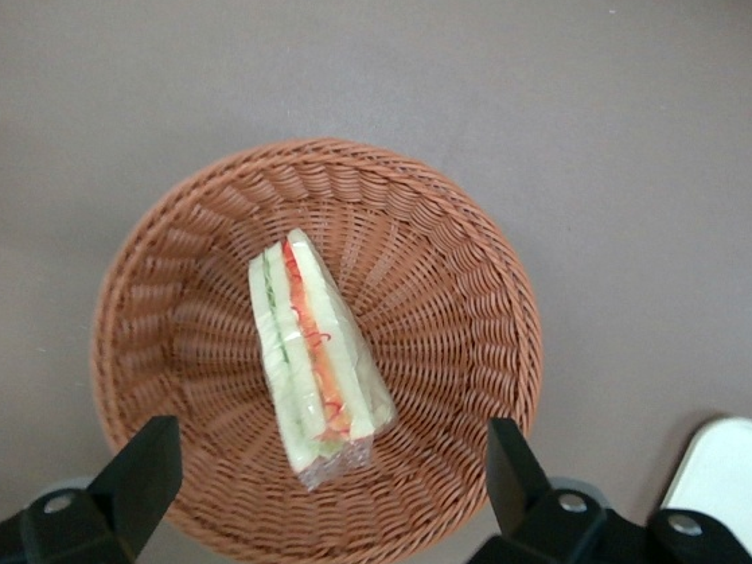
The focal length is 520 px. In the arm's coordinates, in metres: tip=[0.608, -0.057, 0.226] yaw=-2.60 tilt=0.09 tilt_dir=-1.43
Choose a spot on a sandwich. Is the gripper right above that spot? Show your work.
Sandwich: at (312, 360)
Going straight down, the gripper lands at: (345, 330)
Offset right in the picture ≈ -0.018 m
Offset up in the picture ≈ -0.015 m
Picture right, in the arm's axes = (cos(yaw), sin(yaw)) = (cos(-2.60), sin(-2.60)) = (-0.857, -0.516)
Picture up, in the arm's axes = (-sin(yaw), cos(yaw)) = (0.516, -0.857)
Move = offset right × picture right + offset up × picture up = -0.018 × (-0.857, -0.516) + (-0.015) × (0.516, -0.857) = (0.008, 0.022) m
Goal = tip + move = (0.608, -0.057) + (0.008, 0.022) = (0.616, -0.035) m
Distance to move = √(0.008² + 0.022²) = 0.023 m
Lined up (within 0.02 m)? 0.023 ≥ 0.02, so no
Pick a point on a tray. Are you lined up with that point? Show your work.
Tray: at (743, 481)
Going straight down, the gripper lands at: (345, 330)
Offset right in the picture ≈ 0.313 m
Offset up in the picture ≈ -0.150 m
Picture right, in the arm's axes = (cos(yaw), sin(yaw)) = (cos(-2.60), sin(-2.60)) = (-0.857, -0.516)
Picture up, in the arm's axes = (-sin(yaw), cos(yaw)) = (0.516, -0.857)
Move = offset right × picture right + offset up × picture up = 0.313 × (-0.857, -0.516) + (-0.150) × (0.516, -0.857) = (-0.346, -0.033) m
Goal = tip + move = (0.608, -0.057) + (-0.346, -0.033) = (0.262, -0.090) m
Distance to move = √((-0.346)² + (-0.033)²) = 0.348 m
Lined up (within 0.02 m)? 0.348 ≥ 0.02, so no
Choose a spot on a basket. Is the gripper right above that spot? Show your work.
Basket: at (467, 279)
Going straight down, the gripper lands at: (345, 330)
Offset right in the picture ≈ 0.085 m
Offset up in the picture ≈ 0.020 m
Picture right, in the arm's axes = (cos(yaw), sin(yaw)) = (cos(-2.60), sin(-2.60)) = (-0.857, -0.516)
Picture up, in the arm's axes = (-sin(yaw), cos(yaw)) = (0.516, -0.857)
Move = offset right × picture right + offset up × picture up = 0.085 × (-0.857, -0.516) + 0.020 × (0.516, -0.857) = (-0.063, -0.061) m
Goal = tip + move = (0.608, -0.057) + (-0.063, -0.061) = (0.545, -0.118) m
Distance to move = √((-0.063)² + (-0.061)²) = 0.088 m
Lined up (within 0.02 m)? 0.088 ≥ 0.02, so no
